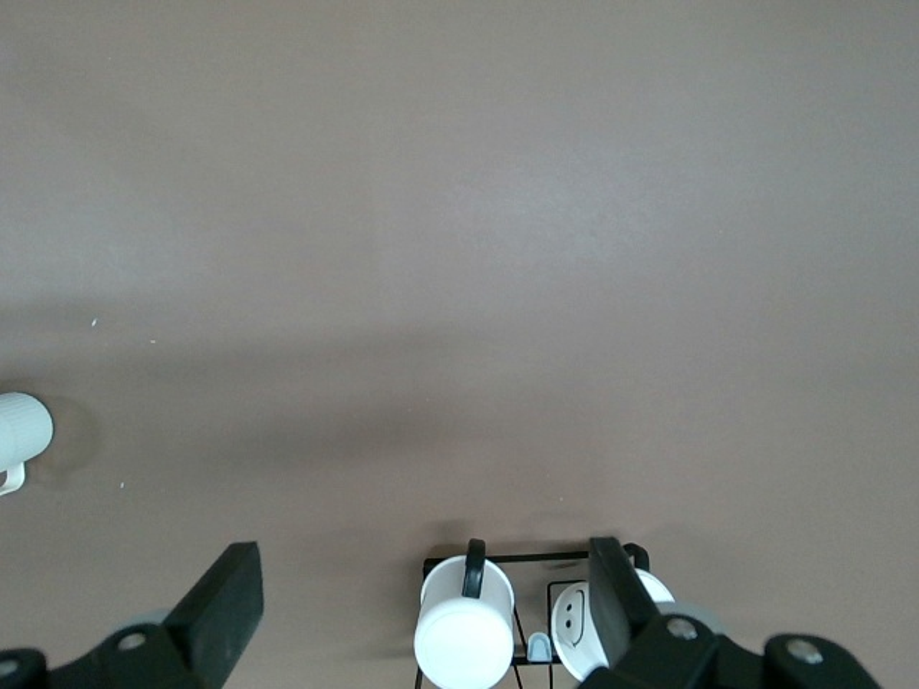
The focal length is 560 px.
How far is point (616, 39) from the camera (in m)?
0.542
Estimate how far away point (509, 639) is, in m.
0.477
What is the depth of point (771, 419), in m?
0.593
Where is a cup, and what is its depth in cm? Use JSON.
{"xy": [464, 632], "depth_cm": 47.0}
